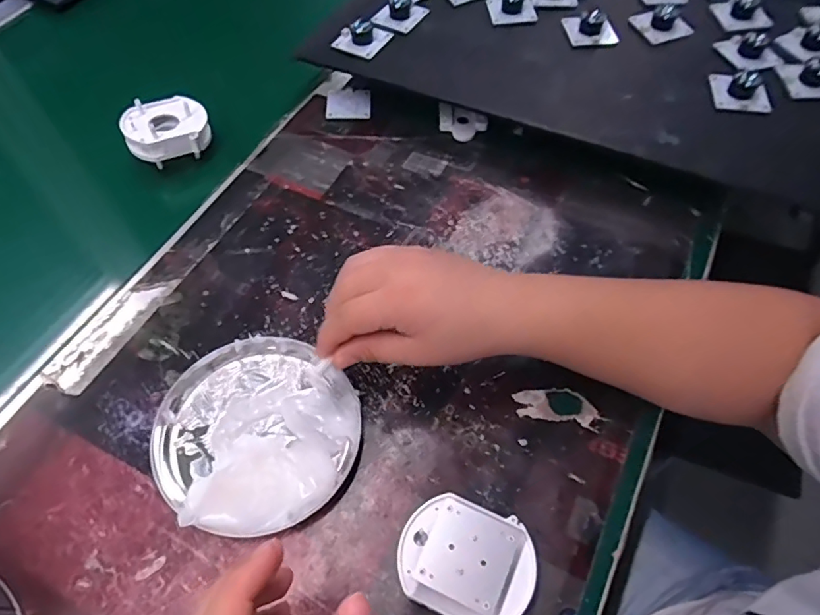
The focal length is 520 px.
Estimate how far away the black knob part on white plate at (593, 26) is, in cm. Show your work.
Edges: (563, 28), (613, 28)
Real size ≈ 4.6 cm
Apparent size = 613 - 563 = 50 px
Distance = focal length · real size / apparent size = 520 · 4.6 / 50 = 47.8 cm
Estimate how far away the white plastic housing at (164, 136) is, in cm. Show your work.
Edges: (119, 130), (211, 130)
Real size ≈ 8.2 cm
Apparent size = 211 - 119 = 92 px
Distance = focal length · real size / apparent size = 520 · 8.2 / 92 = 46.3 cm
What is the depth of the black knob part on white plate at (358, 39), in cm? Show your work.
Edges: (342, 29), (381, 50)
Real size ≈ 4.1 cm
Apparent size = √((381 - 342)² + (50 - 29)²) = 44 px
Distance = focal length · real size / apparent size = 520 · 4.1 / 44 = 48.5 cm
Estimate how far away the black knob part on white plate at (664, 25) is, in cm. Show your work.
Edges: (628, 19), (693, 32)
Real size ≈ 6.1 cm
Apparent size = √((693 - 628)² + (32 - 19)²) = 66 px
Distance = focal length · real size / apparent size = 520 · 6.1 / 66 = 48.1 cm
